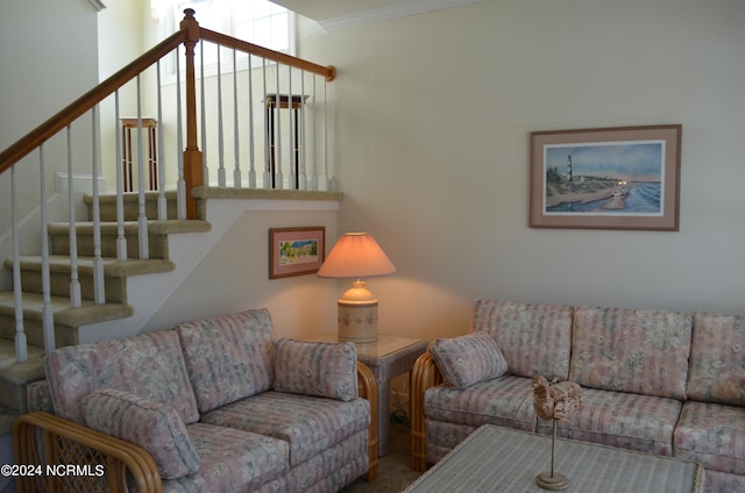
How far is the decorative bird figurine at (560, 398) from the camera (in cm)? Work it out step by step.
Edges: (533, 398), (582, 398)
True span ≈ 16.9 cm
Span in pixels = 582 − 533 = 49 px
Focal length ≈ 630 px
Distance from the camera = focal length × true span ÷ span in pixels = 630 × 16.9 ÷ 49 = 217.3 cm
